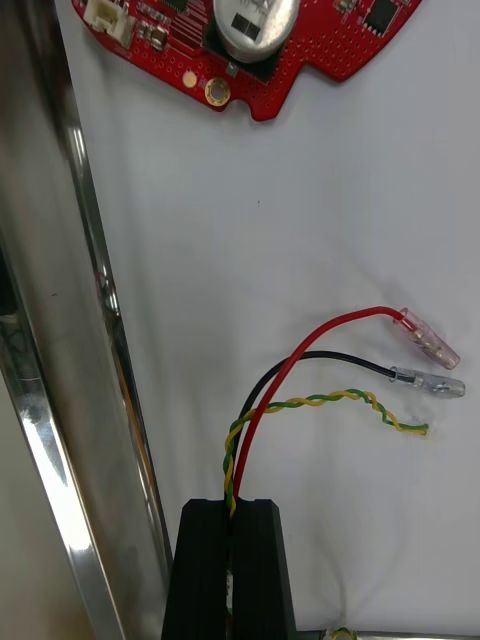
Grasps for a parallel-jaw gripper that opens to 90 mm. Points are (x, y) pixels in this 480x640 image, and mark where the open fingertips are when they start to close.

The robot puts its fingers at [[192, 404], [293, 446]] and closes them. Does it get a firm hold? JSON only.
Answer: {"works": true}

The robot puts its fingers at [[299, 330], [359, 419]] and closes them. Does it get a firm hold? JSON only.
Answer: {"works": false, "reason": "slips"}

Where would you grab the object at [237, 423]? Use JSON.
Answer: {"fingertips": [[225, 395], [279, 430]]}

